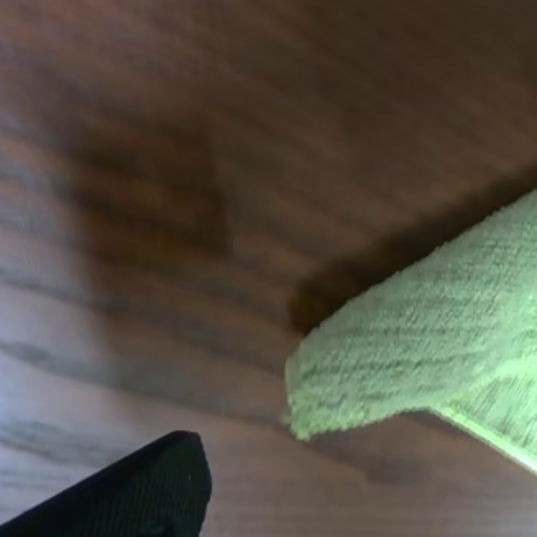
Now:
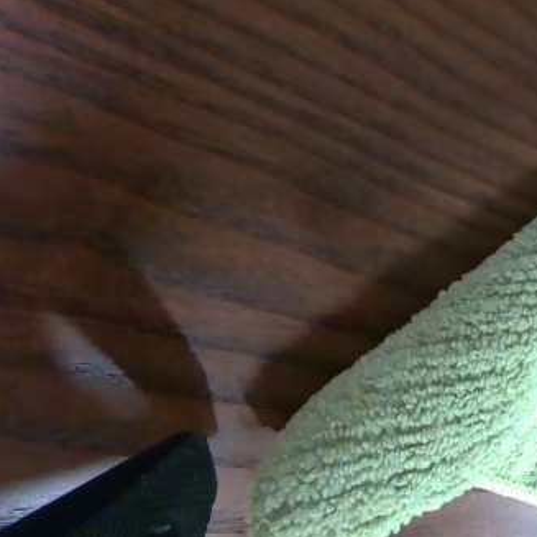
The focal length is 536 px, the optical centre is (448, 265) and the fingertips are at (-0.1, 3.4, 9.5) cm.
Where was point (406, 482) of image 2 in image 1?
[400, 371]
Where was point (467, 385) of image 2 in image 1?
[451, 305]
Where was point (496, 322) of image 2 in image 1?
[475, 264]
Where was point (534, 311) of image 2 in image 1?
[503, 261]
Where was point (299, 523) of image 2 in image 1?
[324, 382]
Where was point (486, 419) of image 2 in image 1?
[464, 336]
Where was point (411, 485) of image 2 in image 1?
[404, 374]
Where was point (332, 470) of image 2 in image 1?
[349, 349]
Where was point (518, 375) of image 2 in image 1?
[490, 307]
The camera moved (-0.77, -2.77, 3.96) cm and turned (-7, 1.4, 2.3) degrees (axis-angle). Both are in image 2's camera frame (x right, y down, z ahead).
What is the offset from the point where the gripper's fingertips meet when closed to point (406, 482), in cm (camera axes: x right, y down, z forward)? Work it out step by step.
In image 1: (400, 371)
Lens distortion: small
Without the rotation = (400, 371) rotated by (7, -1.4, -2.3) degrees = (391, 306)
Disparity in y = 306 - 482 = -176 px
Pixels from centre = 306 - 265 = 41 px
Depth = (focal length * move down - pixels from centre * move ahead) / disparity = (536 * (-2.77) - 41 * 3.96) / (-176) = (-1484.72 - 162.36) / (-176) = -1647.08 / (-176) = 9.4 cm
Right of the camera = (x - centre x) * depth / focal length = (406 - 448) * 9.4 / 536 = -0.7 cm
Down from the camera = (y - centre y) * depth / focal length = (482 - 265) * 9.4 / 536 = 3.8 cm
From the fingertips = (right, down, depth) - fingertips = (-0.7, 3.8, 9.4) - (-0.1, 3.4, 9.5) = (-0.6, 0.4, -0.1) cm
Would closing now pinch that exact spot? yes
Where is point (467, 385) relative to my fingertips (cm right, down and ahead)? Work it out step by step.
In image 1: (451, 305)
Lens distortion: small
Without the rotation = (451, 305) rotated by (7, -1.4, -2.3) degrees = (438, 240)
Disparity in y = 240 - 385 = -145 px
Pixels from centre = 240 - 265 = -25 px
Depth = (focal length * move down - pixels from centre * move ahead) / disparity = (536 * (-2.77) - (-25) * 3.96) / (-145) = (-1484.72 - (-99)) / (-145) = -1385.72 / (-145) = 9.6 cm
Right of the camera = (x - centre x) * depth / focal length = (467 - 448) * 9.6 / 536 = 0.3 cm
Down from the camera = (y - centre y) * depth / focal length = (385 - 265) * 9.6 / 536 = 2.1 cm
From the fingertips = (right, down, depth) - fingertips = (0.3, 2.1, 9.6) - (-0.1, 3.4, 9.5) = (0.4, -1.3, 0.1) cm
Would closing now pinch that exact spot? maybe
